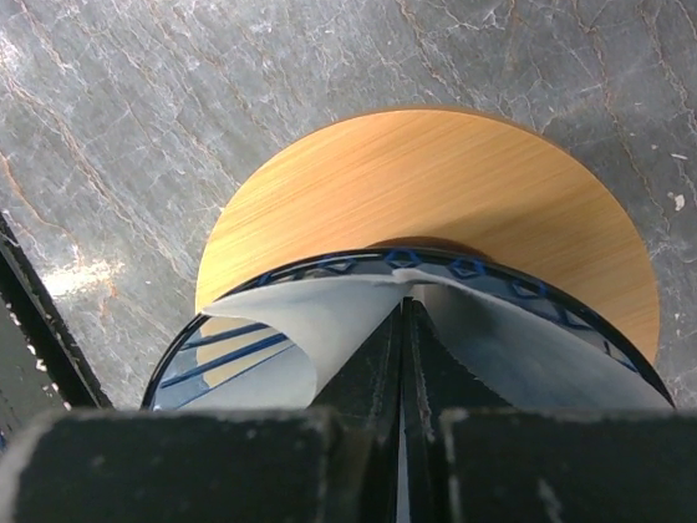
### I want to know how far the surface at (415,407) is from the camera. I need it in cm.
Approx. 7.7 cm.

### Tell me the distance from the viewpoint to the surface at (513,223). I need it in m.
Approx. 0.123 m.

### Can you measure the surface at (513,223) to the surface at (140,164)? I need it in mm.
Approx. 229 mm.

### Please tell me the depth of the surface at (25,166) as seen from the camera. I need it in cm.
Approx. 30.6 cm.

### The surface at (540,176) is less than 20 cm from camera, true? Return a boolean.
True

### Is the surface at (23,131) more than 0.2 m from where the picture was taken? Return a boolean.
True

